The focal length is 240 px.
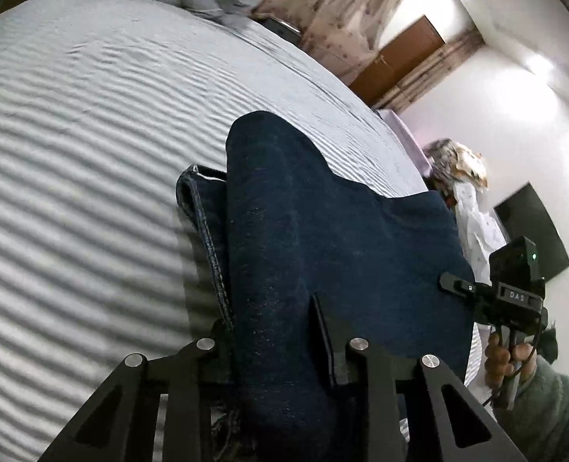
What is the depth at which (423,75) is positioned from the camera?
9.096ft

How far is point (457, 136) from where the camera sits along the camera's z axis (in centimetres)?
245.8

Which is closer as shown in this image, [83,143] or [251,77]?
[83,143]

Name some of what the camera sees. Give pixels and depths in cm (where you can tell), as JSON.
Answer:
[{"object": "stitched hem", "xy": [205, 228]}, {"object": "wooden door", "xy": [398, 63], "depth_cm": 279.2}, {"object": "grey-and-white striped bed", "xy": [76, 157]}, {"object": "dark screen", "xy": [536, 228]}]

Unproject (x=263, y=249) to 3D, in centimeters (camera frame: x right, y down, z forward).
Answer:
(-0.9, 0.7, 10.0)

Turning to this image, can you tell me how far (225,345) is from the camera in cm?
8.1

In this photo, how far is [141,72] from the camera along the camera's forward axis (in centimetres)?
21.7

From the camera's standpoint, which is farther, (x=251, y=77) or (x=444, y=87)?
(x=444, y=87)

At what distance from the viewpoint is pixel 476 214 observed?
5.492ft

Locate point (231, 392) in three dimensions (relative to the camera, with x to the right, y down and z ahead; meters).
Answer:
(-0.018, 0.054, 0.067)

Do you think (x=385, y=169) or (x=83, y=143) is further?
(x=385, y=169)

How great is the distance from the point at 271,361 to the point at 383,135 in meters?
1.19

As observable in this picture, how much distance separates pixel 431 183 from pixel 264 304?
8.546 ft

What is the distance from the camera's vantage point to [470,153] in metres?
1.98

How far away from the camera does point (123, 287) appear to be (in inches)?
4.94

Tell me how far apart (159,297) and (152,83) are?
0.824 ft

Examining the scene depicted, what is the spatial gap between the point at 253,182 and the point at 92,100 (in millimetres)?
213

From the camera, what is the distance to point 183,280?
15.6 cm
